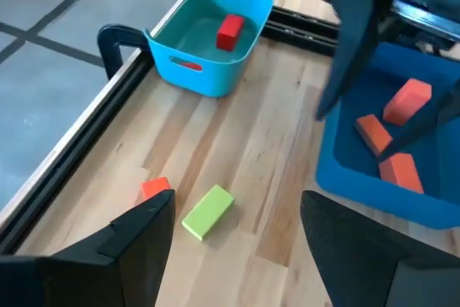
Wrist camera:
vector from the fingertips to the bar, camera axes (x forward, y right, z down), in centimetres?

(19.9, -2.3, 4.1)

